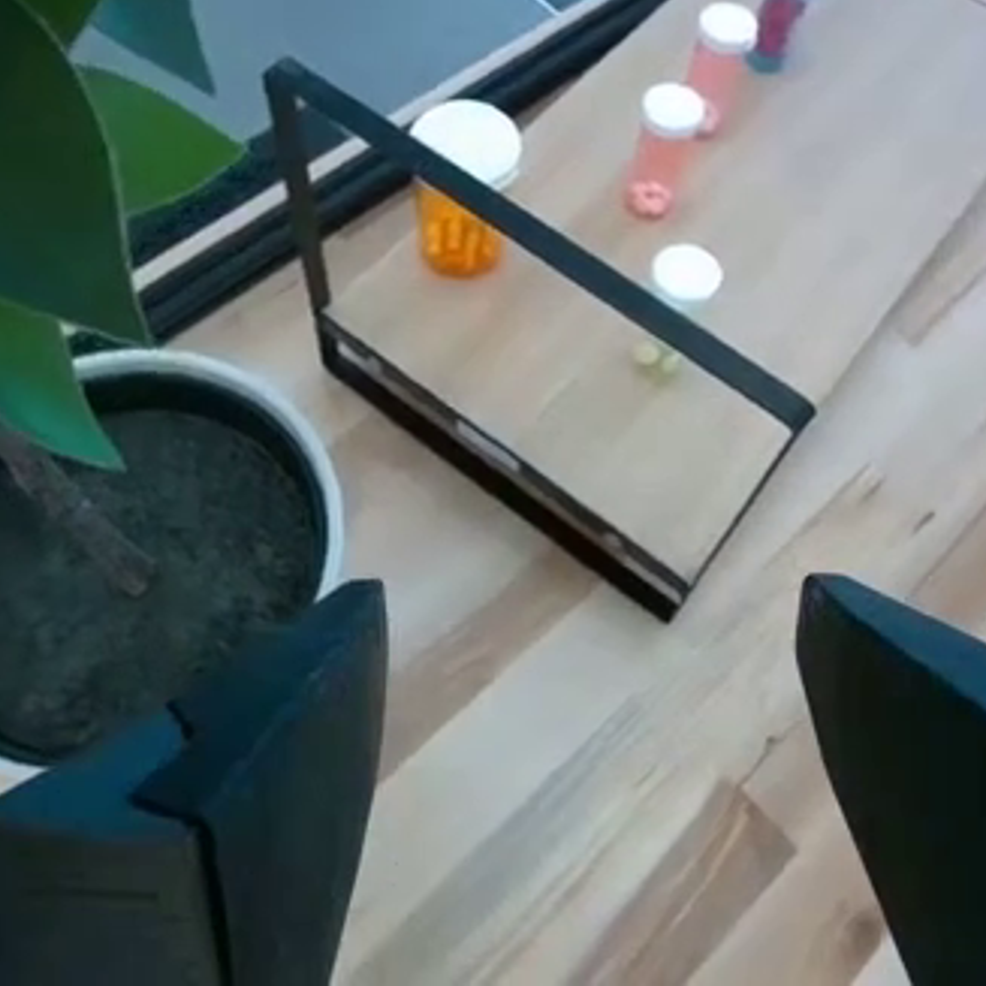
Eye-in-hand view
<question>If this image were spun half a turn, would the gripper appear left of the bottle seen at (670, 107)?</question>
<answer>no</answer>
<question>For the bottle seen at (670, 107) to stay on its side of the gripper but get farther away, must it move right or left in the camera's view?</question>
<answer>right</answer>
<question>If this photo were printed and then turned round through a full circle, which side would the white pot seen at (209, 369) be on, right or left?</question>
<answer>left</answer>
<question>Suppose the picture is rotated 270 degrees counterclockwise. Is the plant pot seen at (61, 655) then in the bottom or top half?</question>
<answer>top</answer>
